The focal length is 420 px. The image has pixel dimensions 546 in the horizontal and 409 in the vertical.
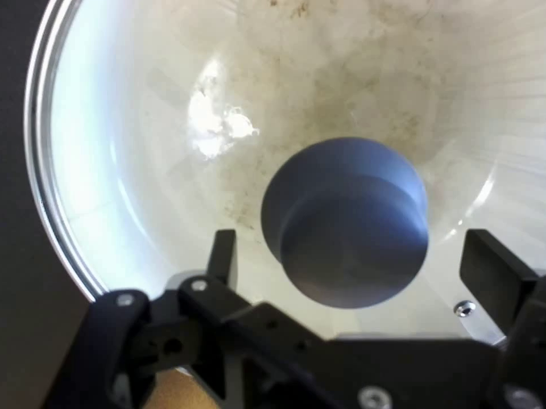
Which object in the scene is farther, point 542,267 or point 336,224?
point 542,267

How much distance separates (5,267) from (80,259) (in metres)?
0.134

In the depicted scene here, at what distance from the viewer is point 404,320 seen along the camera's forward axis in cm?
32.0

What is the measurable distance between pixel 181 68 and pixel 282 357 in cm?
19.9

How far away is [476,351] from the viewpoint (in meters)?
0.092

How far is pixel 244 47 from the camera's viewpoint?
0.234m

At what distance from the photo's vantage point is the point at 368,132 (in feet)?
0.834

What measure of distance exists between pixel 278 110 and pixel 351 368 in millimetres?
195

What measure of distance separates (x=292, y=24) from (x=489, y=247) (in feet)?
0.509

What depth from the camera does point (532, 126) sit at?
9.27 inches

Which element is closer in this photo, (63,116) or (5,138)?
(63,116)

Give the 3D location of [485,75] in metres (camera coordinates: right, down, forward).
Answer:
(0.120, -0.073, 0.235)

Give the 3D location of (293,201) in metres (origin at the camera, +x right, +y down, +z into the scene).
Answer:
(0.007, -0.001, 0.148)

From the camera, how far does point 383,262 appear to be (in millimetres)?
147

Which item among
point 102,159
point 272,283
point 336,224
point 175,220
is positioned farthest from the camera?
point 272,283

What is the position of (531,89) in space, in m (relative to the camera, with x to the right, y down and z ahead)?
(0.141, -0.063, 0.228)

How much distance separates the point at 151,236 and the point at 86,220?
0.065m

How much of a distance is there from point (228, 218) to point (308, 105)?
0.304ft

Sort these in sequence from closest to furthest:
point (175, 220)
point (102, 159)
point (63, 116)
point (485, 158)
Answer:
1. point (63, 116)
2. point (102, 159)
3. point (485, 158)
4. point (175, 220)

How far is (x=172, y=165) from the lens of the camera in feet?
0.873

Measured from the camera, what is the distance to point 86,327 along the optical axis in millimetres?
96

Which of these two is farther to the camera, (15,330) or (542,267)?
(15,330)

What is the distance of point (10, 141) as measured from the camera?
0.262m
